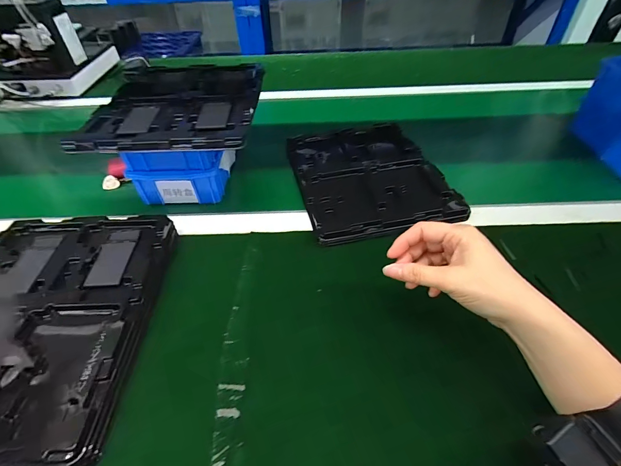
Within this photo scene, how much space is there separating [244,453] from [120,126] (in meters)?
0.405

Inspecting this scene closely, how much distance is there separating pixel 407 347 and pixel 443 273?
0.113 meters

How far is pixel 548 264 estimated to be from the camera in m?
0.445

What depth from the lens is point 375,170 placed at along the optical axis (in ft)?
1.771

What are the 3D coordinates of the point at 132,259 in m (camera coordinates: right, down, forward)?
(-0.210, 0.031, 0.390)

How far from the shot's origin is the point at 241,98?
1.563 feet

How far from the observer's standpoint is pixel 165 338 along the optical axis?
0.343m

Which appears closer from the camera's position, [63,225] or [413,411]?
[413,411]

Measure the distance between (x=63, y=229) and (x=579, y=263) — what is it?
0.667 metres

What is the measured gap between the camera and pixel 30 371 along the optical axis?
0.300 meters

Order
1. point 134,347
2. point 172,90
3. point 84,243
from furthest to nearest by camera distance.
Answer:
point 172,90, point 84,243, point 134,347

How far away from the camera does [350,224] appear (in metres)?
0.458

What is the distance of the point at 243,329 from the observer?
0.361 m

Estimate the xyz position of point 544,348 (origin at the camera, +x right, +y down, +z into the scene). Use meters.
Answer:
(0.180, 0.088, 0.253)

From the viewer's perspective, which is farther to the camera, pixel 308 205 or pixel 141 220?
pixel 308 205

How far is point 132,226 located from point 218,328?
0.192m

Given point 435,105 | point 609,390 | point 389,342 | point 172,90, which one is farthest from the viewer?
point 435,105

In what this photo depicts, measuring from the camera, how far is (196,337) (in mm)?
350

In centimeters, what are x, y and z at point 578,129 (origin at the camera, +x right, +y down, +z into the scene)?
(57.0, -21.9, 70.1)

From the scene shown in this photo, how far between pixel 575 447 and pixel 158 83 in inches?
25.55

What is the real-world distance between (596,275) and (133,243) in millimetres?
584

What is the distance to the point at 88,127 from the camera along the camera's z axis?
1.399ft

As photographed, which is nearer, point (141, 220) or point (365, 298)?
point (365, 298)
